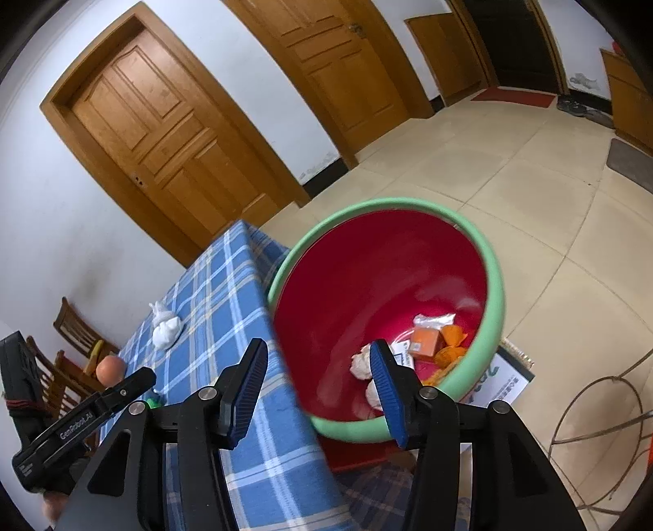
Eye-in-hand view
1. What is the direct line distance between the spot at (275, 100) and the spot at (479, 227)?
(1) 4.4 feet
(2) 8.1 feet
1
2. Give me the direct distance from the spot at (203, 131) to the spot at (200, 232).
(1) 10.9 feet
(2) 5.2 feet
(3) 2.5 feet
3
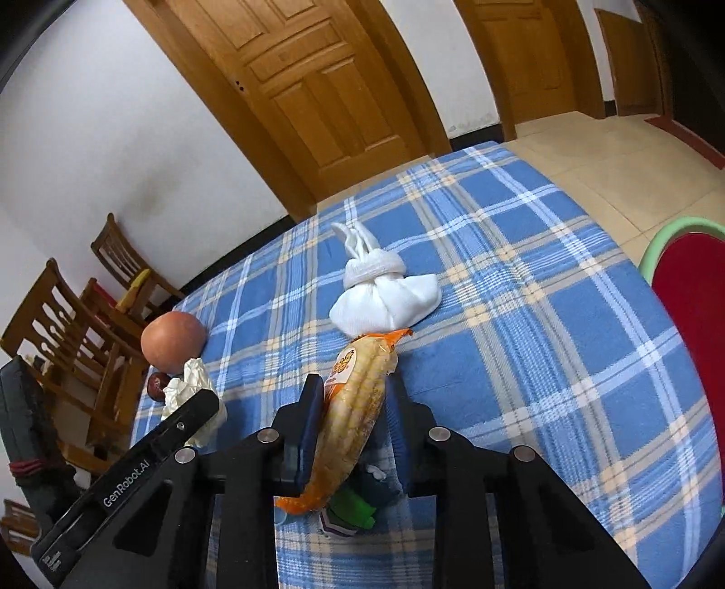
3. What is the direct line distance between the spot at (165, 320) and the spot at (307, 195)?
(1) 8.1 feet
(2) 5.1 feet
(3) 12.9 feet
2
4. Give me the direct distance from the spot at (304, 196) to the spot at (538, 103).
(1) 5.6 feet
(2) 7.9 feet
1
